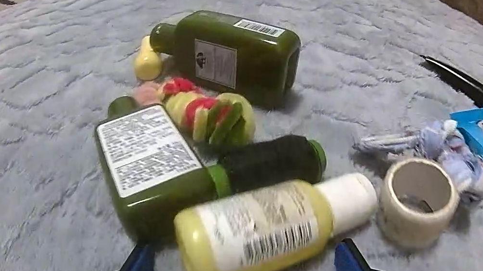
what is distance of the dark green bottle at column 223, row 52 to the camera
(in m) Its depth is about 0.169 meters.
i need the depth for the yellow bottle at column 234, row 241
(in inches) I'd say 3.5 inches.
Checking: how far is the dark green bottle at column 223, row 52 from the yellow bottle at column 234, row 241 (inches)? It's about 4.8 inches.
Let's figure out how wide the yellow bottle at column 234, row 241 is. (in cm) Around 2.8 centimeters, I'd say.
